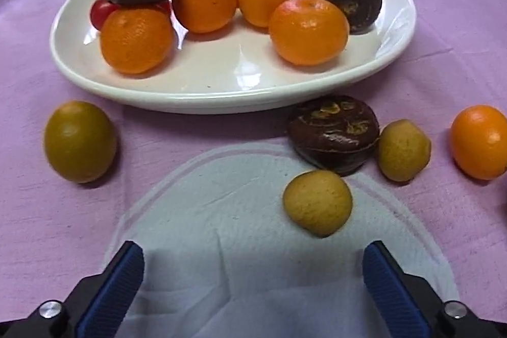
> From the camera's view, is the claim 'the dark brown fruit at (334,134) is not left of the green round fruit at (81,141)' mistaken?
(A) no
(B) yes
A
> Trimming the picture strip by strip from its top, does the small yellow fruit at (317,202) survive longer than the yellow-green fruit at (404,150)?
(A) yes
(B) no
A
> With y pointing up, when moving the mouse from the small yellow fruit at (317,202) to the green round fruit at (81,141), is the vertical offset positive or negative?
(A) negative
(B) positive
B
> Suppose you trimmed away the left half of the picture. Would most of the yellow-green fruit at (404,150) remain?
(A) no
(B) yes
B
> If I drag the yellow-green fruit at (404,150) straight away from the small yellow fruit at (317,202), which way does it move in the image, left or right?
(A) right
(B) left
A
